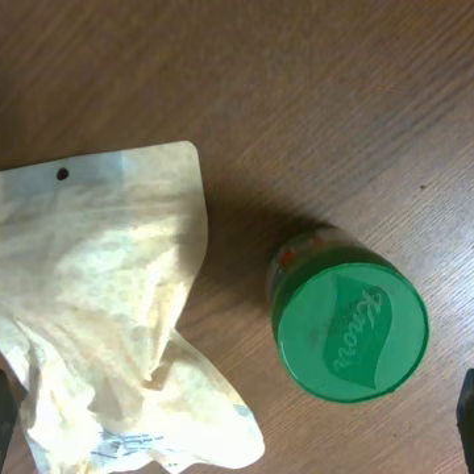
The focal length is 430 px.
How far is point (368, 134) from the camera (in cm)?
24.8
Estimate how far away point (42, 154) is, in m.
0.25
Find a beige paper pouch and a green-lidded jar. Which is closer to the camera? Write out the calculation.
Beige paper pouch: at (69, 236), depth ≈ 22.9 cm
Green-lidded jar: at (350, 316), depth ≈ 18.2 cm
Compare the depths: 18.2 < 22.9
Closer to the camera: green-lidded jar
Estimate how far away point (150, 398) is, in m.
0.24
